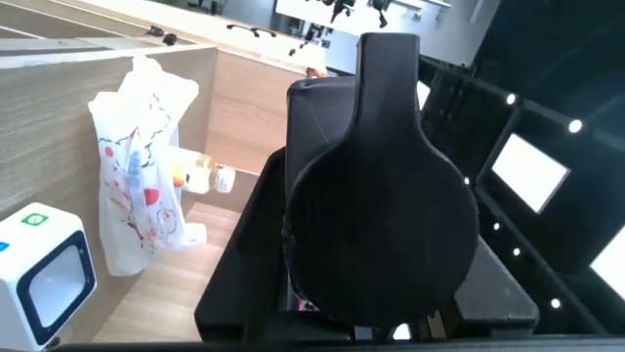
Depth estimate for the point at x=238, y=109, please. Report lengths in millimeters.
The depth is 878 mm.
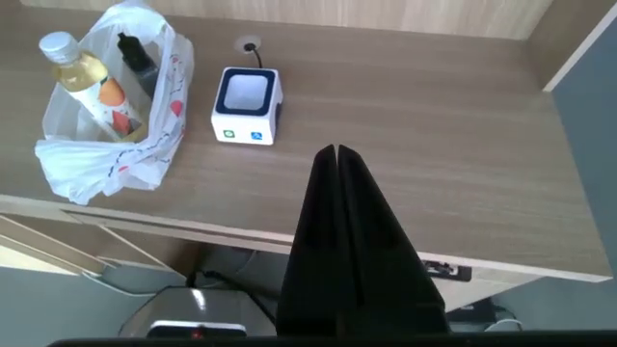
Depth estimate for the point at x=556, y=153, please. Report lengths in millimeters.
The depth is 497 mm.
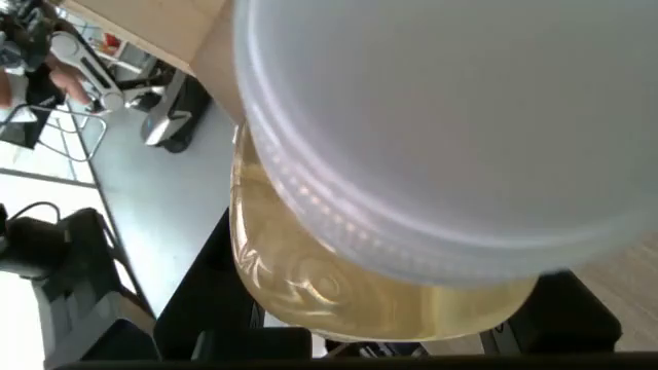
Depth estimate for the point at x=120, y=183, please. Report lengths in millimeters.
The depth is 2340 mm.
